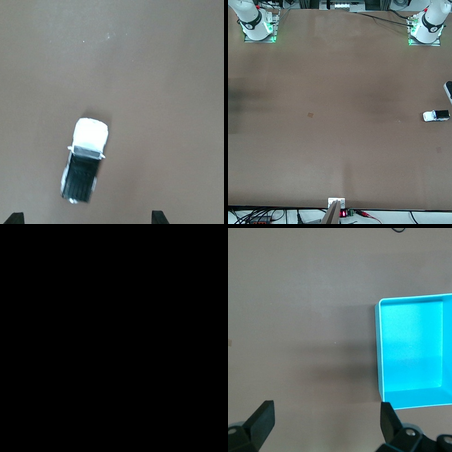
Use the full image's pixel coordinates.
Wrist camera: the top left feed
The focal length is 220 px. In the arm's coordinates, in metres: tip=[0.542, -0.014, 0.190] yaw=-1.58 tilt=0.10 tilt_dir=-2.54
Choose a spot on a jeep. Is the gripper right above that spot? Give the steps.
Jeep: at (84, 161)
Spot straight below the gripper: (89, 157)
Error right in the image ≈ -0.008 m
Error up in the image ≈ -0.005 m
Image right, in the arm's axes = (cos(yaw), sin(yaw)) = (cos(-1.58), sin(-1.58)) = (-0.009, -1.000)
Image up, in the arm's axes = (-sin(yaw), cos(yaw)) = (1.000, -0.009)
Move = error right × image right + error up × image up = -0.008 × (-0.009, -1.000) + (-0.005) × (1.000, -0.009) = (-0.005, 0.008) m
Target = tip + move = (0.542, -0.014) + (-0.005, 0.008) = (0.537, -0.006) m
Length of the move = √((-0.005)² + 0.008²) = 0.009 m
Lined up (within 0.02 m)? 0.009 < 0.02, so yes
